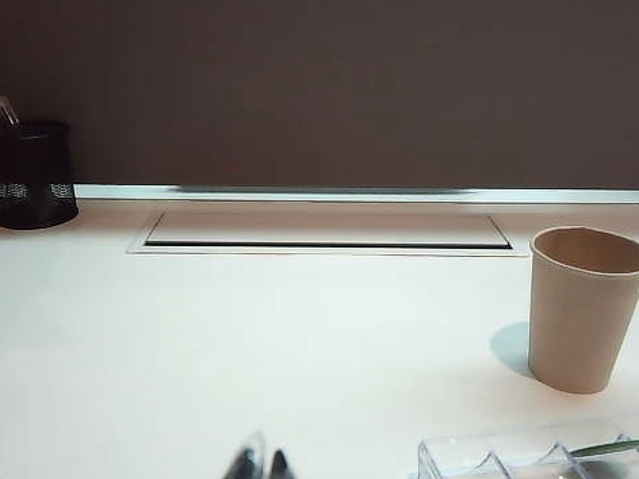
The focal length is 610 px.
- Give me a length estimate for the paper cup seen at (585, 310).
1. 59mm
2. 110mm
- 2.
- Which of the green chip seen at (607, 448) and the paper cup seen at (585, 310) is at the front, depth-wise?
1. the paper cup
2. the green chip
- 2.
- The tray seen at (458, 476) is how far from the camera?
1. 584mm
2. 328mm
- 2.
